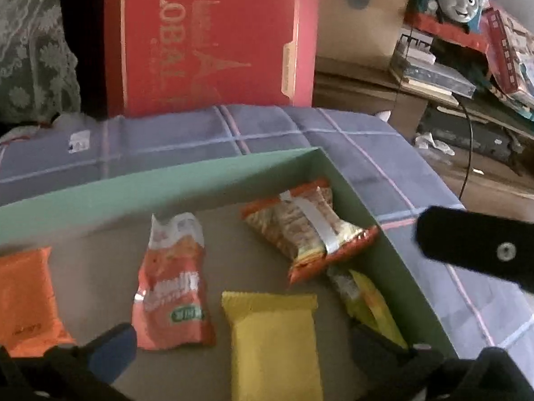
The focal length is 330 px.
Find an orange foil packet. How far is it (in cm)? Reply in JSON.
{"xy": [169, 317], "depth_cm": 23.1}
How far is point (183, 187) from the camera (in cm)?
28.5
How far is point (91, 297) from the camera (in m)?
0.24
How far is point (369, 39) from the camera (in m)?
0.54
